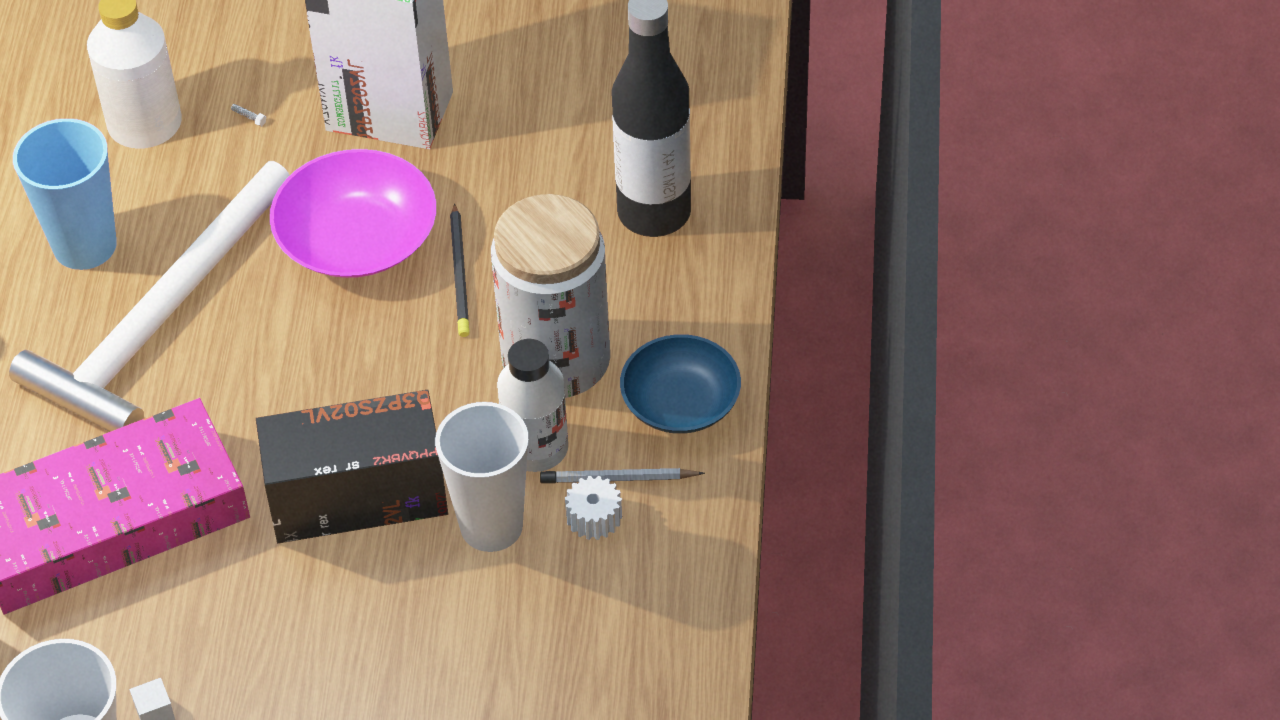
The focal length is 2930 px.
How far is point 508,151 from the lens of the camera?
2.405 metres

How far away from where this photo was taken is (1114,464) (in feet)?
10.135

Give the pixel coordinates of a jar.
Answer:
(553, 285)

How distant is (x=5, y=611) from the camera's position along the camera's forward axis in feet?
7.006

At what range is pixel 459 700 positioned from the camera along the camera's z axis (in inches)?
82.07

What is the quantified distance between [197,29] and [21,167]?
280 millimetres

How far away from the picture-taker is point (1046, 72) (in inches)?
135.34

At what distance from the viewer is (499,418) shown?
2.116 metres

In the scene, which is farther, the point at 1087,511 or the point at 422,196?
the point at 1087,511

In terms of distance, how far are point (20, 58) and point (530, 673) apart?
0.762 m

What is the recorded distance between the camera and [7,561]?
6.945 ft

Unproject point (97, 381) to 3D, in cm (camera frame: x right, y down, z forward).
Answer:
(-41.6, 1.6, 224.4)

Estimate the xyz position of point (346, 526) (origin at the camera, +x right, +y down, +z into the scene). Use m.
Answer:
(-0.217, 0.123, 2.170)

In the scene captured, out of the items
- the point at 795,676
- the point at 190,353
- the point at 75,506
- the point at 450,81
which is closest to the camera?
the point at 75,506

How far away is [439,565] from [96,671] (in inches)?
10.52

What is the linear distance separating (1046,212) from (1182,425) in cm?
32.4

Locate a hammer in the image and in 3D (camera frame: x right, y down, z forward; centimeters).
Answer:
(145, 316), at (-38.4, -3.4, 227.6)

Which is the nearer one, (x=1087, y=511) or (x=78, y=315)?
(x=78, y=315)

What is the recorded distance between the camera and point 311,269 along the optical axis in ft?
7.527
